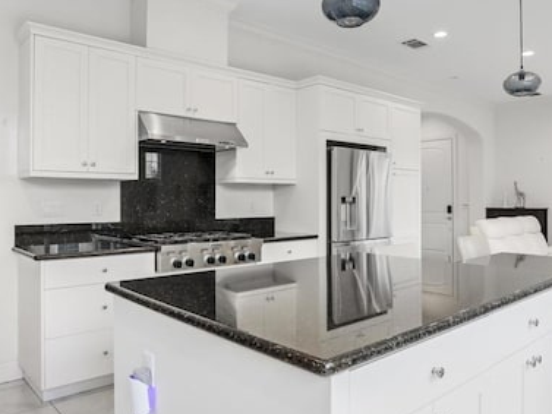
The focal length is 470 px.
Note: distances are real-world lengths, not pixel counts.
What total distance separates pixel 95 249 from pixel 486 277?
2.27m

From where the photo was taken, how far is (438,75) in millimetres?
6150

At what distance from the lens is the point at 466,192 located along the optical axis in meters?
7.87

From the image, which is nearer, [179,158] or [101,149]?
[101,149]

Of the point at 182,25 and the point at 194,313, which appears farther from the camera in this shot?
the point at 182,25

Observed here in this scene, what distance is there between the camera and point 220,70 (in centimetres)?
382

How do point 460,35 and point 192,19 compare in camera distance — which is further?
point 460,35

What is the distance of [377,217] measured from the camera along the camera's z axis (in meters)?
4.63

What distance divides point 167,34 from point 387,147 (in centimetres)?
251

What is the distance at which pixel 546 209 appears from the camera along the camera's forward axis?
282 inches

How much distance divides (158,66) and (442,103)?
15.6ft

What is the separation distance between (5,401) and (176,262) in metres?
1.27

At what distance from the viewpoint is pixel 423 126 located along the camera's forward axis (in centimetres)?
840

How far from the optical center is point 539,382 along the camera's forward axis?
5.78ft

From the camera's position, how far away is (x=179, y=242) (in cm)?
325

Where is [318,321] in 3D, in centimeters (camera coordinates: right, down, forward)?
(11, 29, 119)

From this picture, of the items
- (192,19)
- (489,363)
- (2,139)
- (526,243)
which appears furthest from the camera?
(526,243)

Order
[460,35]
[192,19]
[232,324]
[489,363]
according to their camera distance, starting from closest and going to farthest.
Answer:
[232,324] → [489,363] → [192,19] → [460,35]

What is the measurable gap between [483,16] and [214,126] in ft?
8.65

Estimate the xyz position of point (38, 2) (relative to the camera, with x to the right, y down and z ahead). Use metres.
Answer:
(-1.65, -1.42, 3.31)

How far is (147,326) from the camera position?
5.08 feet

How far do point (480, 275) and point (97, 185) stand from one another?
2755 mm

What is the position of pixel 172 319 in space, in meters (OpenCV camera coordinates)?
(-0.31, 0.34, 1.42)
